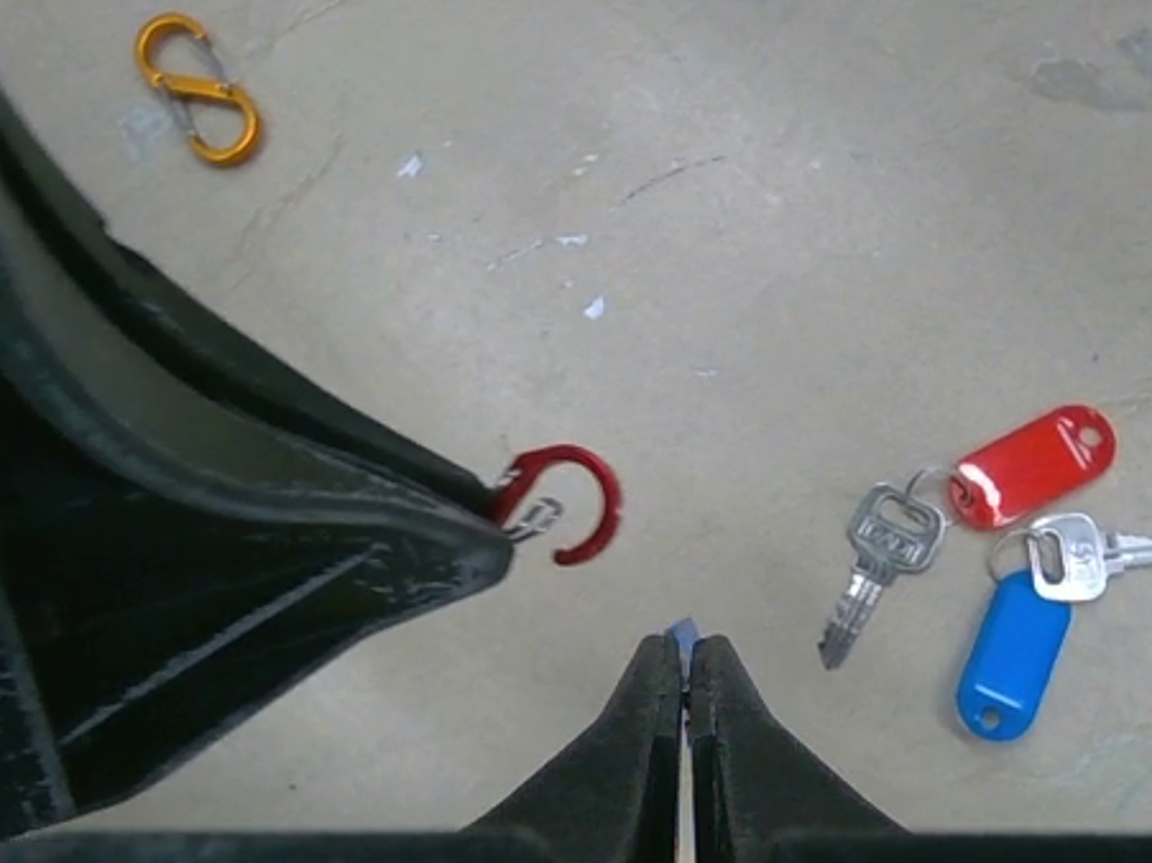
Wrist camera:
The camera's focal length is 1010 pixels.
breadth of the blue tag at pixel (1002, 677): 0.8 inches.
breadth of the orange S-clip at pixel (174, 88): 0.8 inches.
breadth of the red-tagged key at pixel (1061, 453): 0.8 inches.
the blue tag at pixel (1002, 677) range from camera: 10.5 inches.
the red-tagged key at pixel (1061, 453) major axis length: 1.9 inches.
